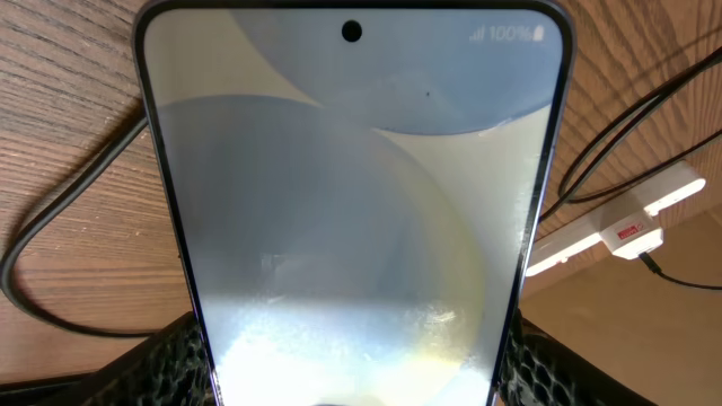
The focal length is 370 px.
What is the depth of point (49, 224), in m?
0.158
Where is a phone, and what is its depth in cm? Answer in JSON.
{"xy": [354, 116], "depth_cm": 6.6}
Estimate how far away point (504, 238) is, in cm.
7.5
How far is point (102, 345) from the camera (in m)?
0.284
